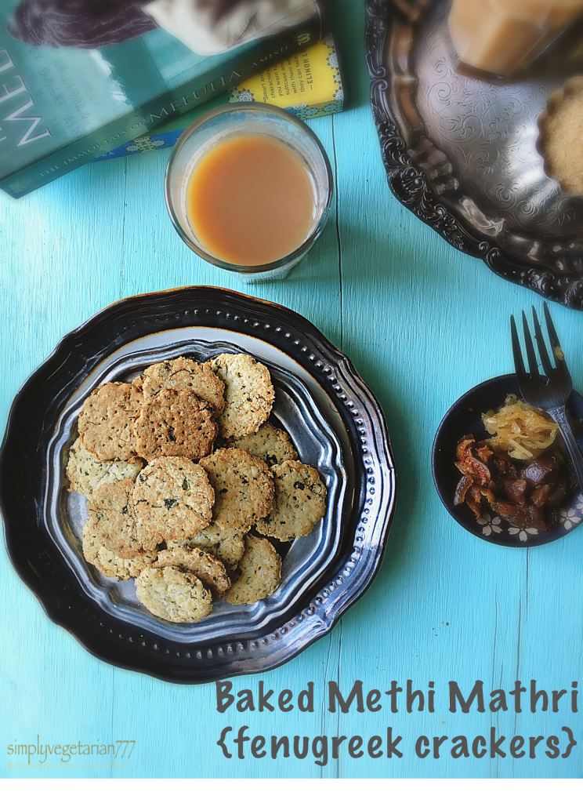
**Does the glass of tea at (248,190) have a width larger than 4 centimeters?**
Yes

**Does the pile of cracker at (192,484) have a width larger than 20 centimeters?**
No

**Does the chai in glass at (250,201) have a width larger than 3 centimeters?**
Yes

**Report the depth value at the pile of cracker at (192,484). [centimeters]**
45.0 centimeters

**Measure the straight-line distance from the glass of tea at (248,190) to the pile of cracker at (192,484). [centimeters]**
16.3 centimeters

